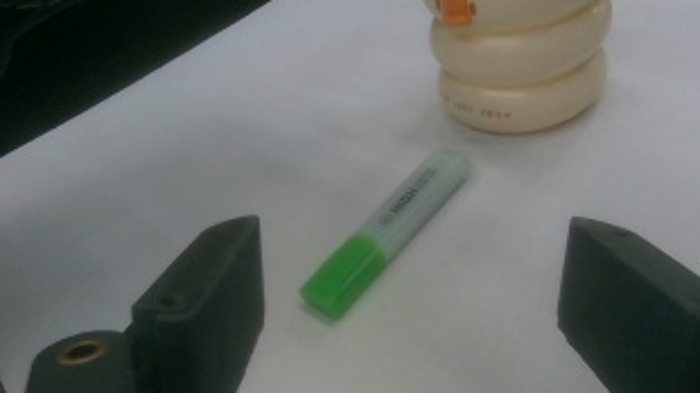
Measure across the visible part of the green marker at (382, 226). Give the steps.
Physical span ≈ 2.2 cm
Edge pixels: (371, 216), (403, 245)
Apparent span = √((403 - 371)² + (245 - 216)²) = 43 px
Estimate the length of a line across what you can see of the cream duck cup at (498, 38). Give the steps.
Physical span ≈ 9.1 cm
Edge pixels: (432, 38), (601, 38)
Apparent span = 601 - 432 = 169 px
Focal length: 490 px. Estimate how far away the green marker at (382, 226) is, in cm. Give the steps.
Depth = focal length × physical span / apparent span = 490 × 2.2 / 43 = 25.1 cm
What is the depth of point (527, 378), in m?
0.188
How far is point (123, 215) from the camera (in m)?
0.336
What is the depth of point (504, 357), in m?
0.196
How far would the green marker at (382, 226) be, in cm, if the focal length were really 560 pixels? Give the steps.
Depth = focal length × physical span / apparent span = 560 × 2.2 / 43 = 28.7 cm
